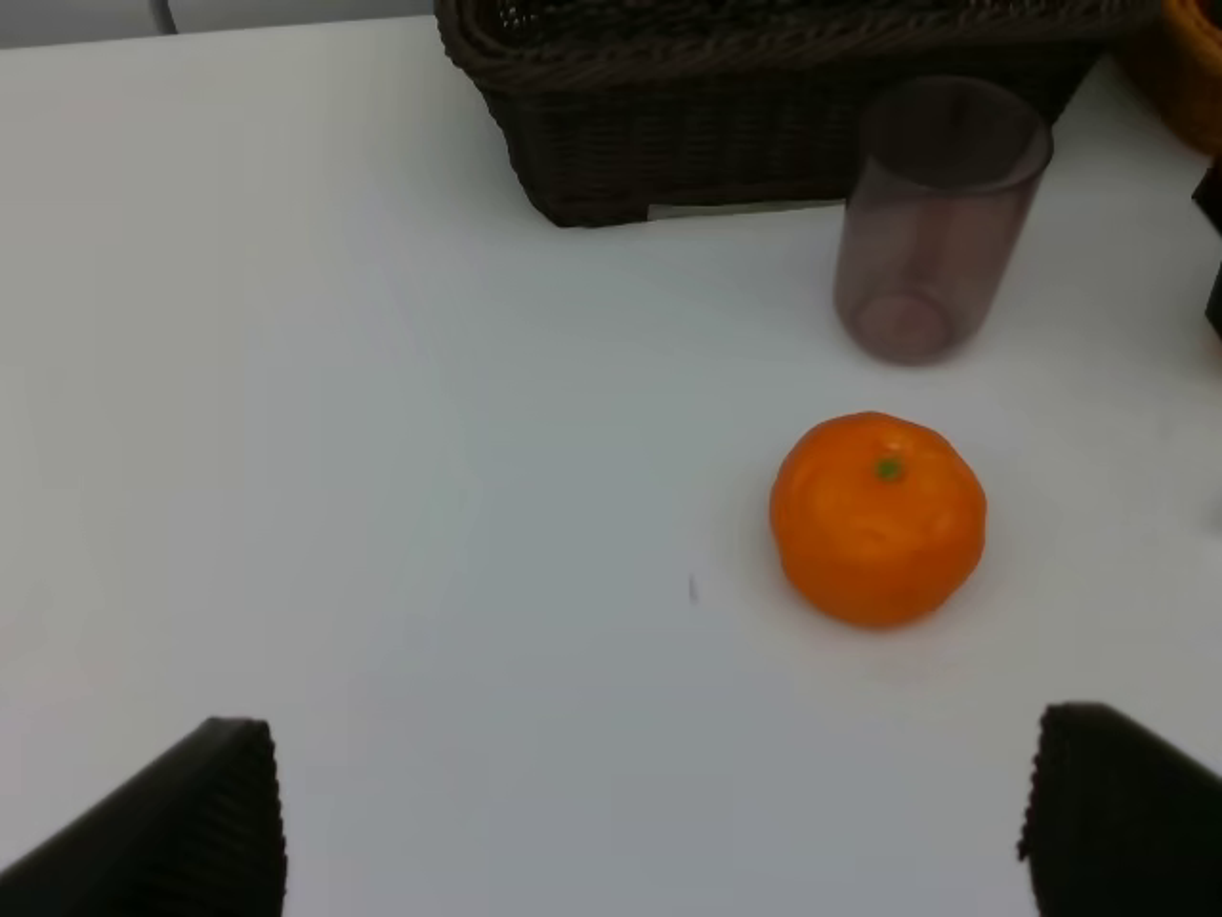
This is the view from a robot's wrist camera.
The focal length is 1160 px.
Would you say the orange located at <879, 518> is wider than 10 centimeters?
no

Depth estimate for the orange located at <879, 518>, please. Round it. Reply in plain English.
In camera coordinates, the orange located at <879, 518> has a depth of 39 centimeters.

